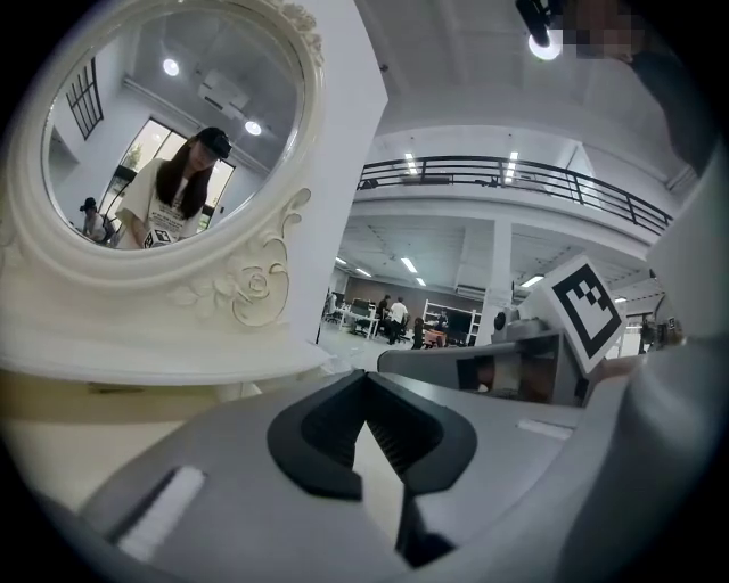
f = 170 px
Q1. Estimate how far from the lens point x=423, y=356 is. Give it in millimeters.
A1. 110

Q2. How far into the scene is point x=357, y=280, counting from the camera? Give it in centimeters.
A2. 520.4

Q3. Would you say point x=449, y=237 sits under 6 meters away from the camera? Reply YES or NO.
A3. YES

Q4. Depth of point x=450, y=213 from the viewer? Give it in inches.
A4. 82.1

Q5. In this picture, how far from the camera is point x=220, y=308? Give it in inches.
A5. 9.4

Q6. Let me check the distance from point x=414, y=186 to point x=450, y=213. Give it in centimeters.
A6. 71.3

